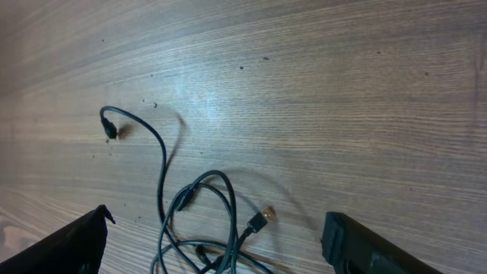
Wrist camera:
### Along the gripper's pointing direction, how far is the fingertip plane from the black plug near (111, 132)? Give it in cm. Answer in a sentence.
Projected onto the approach axis, the distance from the fingertips to the black plug near (111, 132) comes to 33.6 cm.

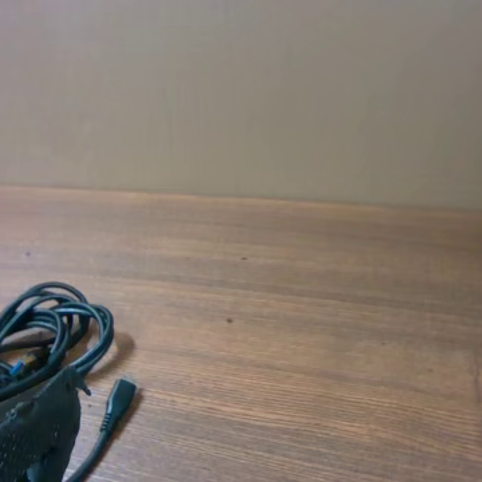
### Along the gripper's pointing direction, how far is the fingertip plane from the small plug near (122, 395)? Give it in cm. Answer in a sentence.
Projected onto the approach axis, the distance from the fingertips to the small plug near (122, 395) comes to 16.4 cm.

